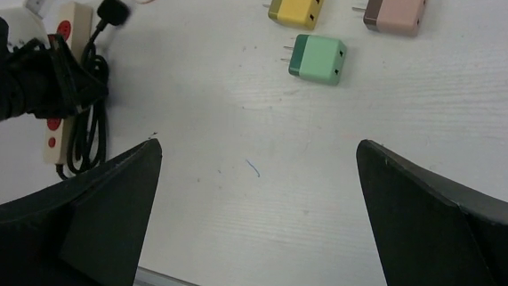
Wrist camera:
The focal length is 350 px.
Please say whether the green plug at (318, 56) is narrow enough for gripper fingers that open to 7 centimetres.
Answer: Yes.
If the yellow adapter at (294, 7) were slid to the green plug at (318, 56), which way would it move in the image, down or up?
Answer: Down.
